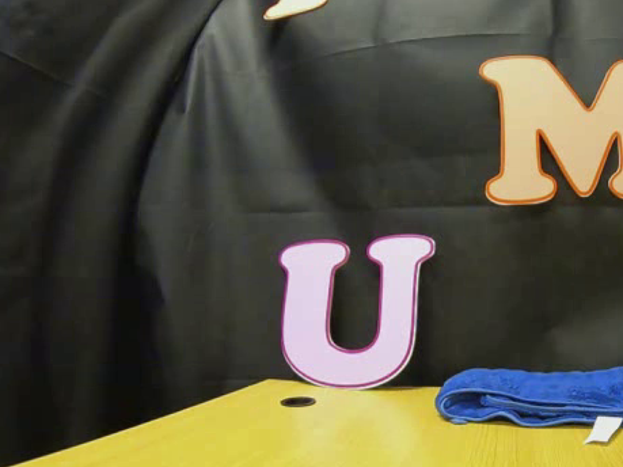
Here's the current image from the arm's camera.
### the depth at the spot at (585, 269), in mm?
Close to 558mm.

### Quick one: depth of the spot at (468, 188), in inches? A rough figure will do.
Around 27in.

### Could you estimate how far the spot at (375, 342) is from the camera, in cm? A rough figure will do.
It's about 70cm away.

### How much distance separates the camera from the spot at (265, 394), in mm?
I'd say 681mm.

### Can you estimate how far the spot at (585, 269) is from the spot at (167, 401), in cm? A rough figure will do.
Around 83cm.

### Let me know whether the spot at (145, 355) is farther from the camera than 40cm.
Yes

